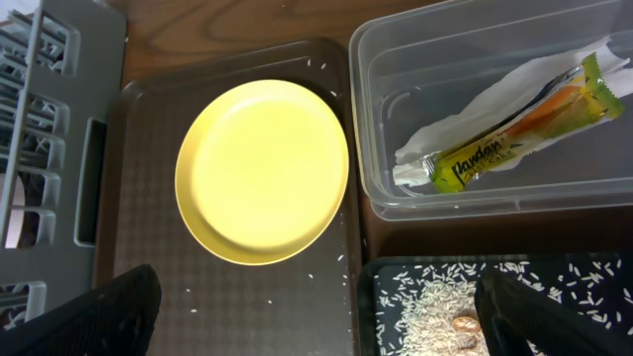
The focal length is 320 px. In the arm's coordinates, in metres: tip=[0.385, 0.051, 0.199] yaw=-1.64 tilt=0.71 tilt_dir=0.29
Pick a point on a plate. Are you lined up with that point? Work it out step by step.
Plate: at (262, 166)
Where the gripper would land if lowered vertically: (379, 265)
Offset right in the image ≈ -0.116 m
Offset up in the image ≈ 0.097 m
Image right, in the arm's axes = (cos(yaw), sin(yaw)) = (cos(-1.64), sin(-1.64)) = (-0.069, -0.998)
Image up, in the arm's axes = (-sin(yaw), cos(yaw)) = (0.998, -0.069)
Move = offset right * image right + offset up * image up = -0.116 * (-0.069, -0.998) + 0.097 * (0.998, -0.069) = (0.105, 0.109) m
Goal = tip + move = (0.385, 0.051) + (0.105, 0.109) = (0.490, 0.160) m
Distance to move = sqrt(0.105^2 + 0.109^2) = 0.151 m
Lined up (within 0.02 m)? 0.151 >= 0.02, so no
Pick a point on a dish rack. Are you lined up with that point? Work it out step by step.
Dish rack: at (62, 41)
Where the gripper would land if lowered vertically: (379, 265)
Offset right in the image ≈ -0.339 m
Offset up in the image ≈ 0.242 m
Image right, in the arm's axes = (cos(yaw), sin(yaw)) = (cos(-1.64), sin(-1.64)) = (-0.069, -0.998)
Image up, in the arm's axes = (-sin(yaw), cos(yaw)) = (0.998, -0.069)
Move = offset right * image right + offset up * image up = -0.339 * (-0.069, -0.998) + 0.242 * (0.998, -0.069) = (0.265, 0.322) m
Goal = tip + move = (0.385, 0.051) + (0.265, 0.322) = (0.650, 0.373) m
Distance to move = sqrt(0.265^2 + 0.322^2) = 0.417 m
Lined up (within 0.02 m)? 0.417 >= 0.02, so no
